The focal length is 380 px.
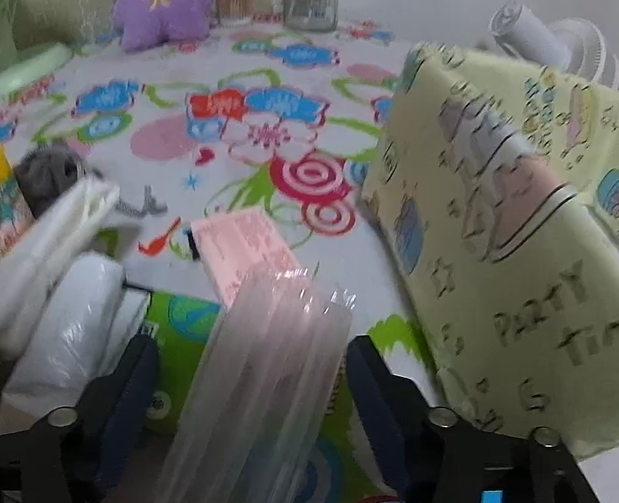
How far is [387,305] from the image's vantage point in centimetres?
17.3

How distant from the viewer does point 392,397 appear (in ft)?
0.285

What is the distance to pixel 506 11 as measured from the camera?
53.3cm

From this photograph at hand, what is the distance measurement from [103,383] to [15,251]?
76mm

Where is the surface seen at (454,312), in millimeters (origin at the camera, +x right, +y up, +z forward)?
(53, -21, 127)

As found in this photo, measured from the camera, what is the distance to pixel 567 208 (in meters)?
0.074

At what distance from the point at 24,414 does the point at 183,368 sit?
5.8cm

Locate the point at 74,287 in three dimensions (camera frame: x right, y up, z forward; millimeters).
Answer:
(-81, -13, 112)

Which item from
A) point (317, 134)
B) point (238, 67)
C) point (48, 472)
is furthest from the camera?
point (238, 67)

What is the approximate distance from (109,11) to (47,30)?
115 mm

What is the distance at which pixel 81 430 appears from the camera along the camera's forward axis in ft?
0.207

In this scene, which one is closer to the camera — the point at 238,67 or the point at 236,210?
the point at 236,210

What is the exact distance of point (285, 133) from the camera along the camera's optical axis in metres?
0.268

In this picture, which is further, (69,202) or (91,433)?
(69,202)

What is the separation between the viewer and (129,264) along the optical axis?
0.176m

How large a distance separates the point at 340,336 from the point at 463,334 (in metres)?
0.049

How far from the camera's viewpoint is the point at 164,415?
10.8cm

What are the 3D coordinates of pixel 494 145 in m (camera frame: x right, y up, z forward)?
(0.054, 0.029, 0.096)

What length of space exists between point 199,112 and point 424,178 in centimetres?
21.3

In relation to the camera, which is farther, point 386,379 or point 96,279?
point 96,279

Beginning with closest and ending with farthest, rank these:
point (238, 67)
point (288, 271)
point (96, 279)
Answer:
point (96, 279), point (288, 271), point (238, 67)

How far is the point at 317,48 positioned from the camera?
0.414 meters

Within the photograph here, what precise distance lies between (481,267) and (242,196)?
0.147 m
